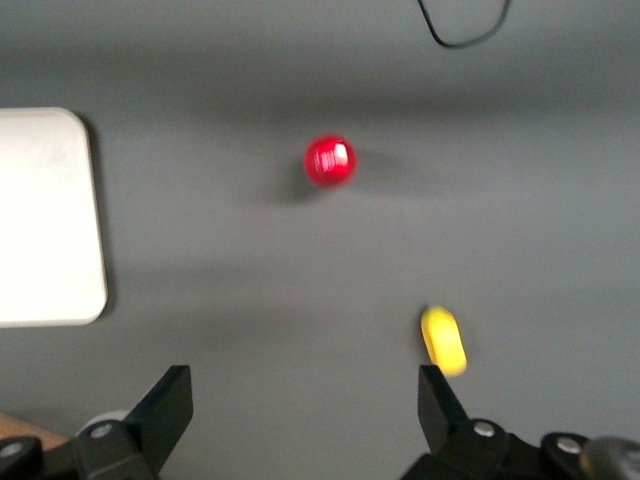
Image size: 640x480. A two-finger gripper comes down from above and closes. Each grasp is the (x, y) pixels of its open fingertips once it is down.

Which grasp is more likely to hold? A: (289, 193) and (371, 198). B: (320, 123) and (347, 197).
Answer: B

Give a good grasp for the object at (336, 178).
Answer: [[302, 138], [354, 186]]

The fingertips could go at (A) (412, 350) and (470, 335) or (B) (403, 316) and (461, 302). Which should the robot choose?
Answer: A

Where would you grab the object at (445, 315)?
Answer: [[418, 342], [463, 334]]

